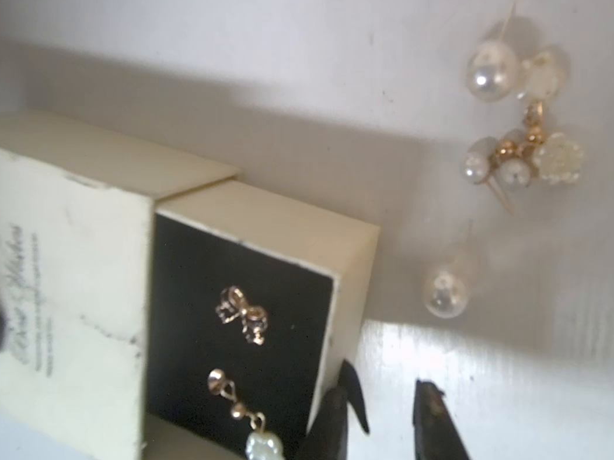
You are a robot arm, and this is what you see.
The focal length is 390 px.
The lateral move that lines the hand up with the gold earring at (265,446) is 0.030 metres to the left.
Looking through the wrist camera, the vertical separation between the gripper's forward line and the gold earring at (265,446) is 0.024 metres down.
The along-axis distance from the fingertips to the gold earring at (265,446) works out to 0.008 metres.
